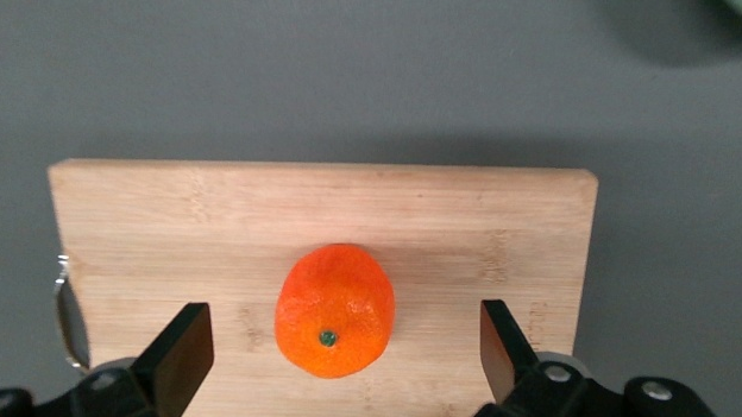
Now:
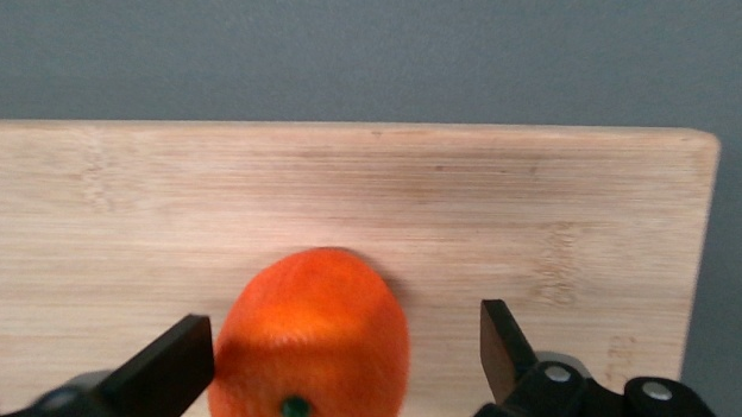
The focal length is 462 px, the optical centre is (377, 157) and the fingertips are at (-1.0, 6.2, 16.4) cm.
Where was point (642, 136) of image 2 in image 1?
[549, 176]
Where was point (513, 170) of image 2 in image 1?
[466, 197]
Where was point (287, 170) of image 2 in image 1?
[322, 196]
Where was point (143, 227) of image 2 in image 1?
[228, 231]
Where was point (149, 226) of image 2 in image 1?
[232, 230]
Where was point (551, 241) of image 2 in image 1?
[491, 242]
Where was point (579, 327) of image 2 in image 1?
[510, 296]
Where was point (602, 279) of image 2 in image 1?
[525, 266]
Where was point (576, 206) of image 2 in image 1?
[507, 220]
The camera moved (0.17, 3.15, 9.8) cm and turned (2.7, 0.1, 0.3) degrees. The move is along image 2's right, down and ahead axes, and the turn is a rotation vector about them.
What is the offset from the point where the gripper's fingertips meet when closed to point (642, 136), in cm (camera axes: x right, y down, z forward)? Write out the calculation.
Same point in image 1: (549, 176)
Lens distortion: small
Without the rotation = (549, 176) rotated by (-2.7, -0.1, -0.3) degrees = (549, 197)
Disparity in x = 549 - 642 = -93 px
Pixels from centre = 549 - 377 = 172 px
Depth = (focal length * move right - pixels from centre * move ahead) / disparity = (462 * 0.17 - 172 * 9.8) / (-93) = (78.54 - 1685.6) / (-93) = -1607.06 / (-93) = 17.3 cm
Right of the camera = (x - centre x) * depth / focal length = (642 - 377) * 17.3 / 462 = 9.9 cm
Down from the camera = (y - centre y) * depth / focal length = (136 - 157) * 17.3 / 462 = -0.8 cm
Offset = (right, down, depth) - fingertips = (9.9, -0.8, 17.3) - (-1.0, 6.2, 16.4) = (10.9, -7.0, 0.9) cm
If I closed now, would that point be between the fingertips? no
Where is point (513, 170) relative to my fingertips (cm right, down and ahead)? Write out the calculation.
Same point in image 1: (466, 197)
Lens distortion: small
Without the rotation = (466, 197) rotated by (-2.7, -0.1, -0.3) degrees = (466, 219)
Disparity in y = 219 - 170 = 49 px
Pixels from centre = 219 - 157 = 62 px
Depth = (focal length * move down - pixels from centre * move ahead) / disparity = (462 * 3.15 - 62 * 9.8) / 49 = (1455.3 - 607.6) / 49 = 847.7 / 49 = 17.3 cm
Right of the camera = (x - centre x) * depth / focal length = (513 - 377) * 17.3 / 462 = 5.1 cm
Down from the camera = (y - centre y) * depth / focal length = (170 - 157) * 17.3 / 462 = 0.5 cm
Offset = (right, down, depth) - fingertips = (5.1, 0.5, 17.3) - (-1.0, 6.2, 16.4) = (6.1, -5.7, 0.9) cm
If I closed now, would that point be between the fingertips? no
